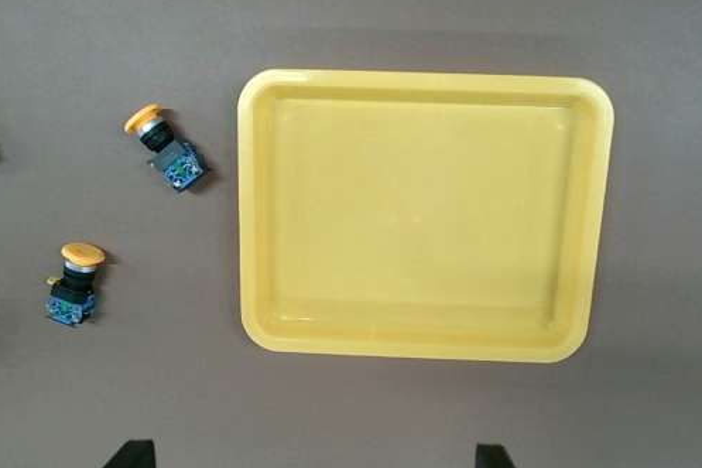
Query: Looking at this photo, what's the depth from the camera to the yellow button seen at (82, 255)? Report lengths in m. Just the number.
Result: 0.527
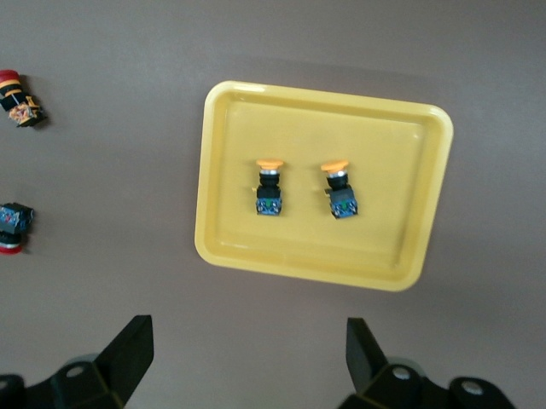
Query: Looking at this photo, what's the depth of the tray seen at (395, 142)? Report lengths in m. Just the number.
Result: 0.463
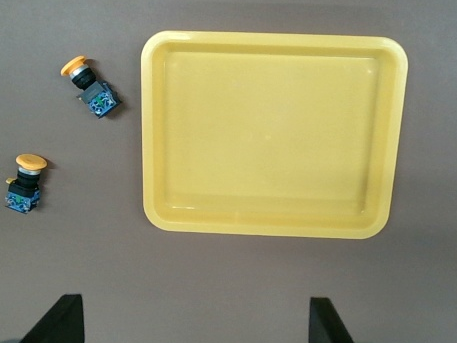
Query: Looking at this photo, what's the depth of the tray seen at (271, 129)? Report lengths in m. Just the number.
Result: 0.526
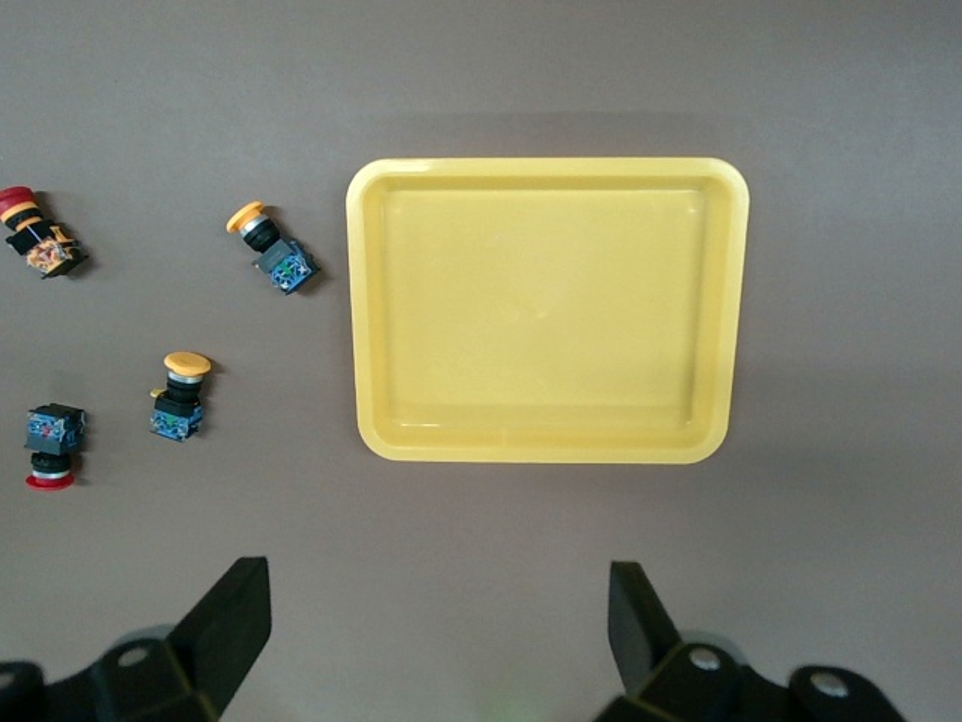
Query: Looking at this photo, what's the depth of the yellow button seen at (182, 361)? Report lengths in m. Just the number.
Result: 0.526
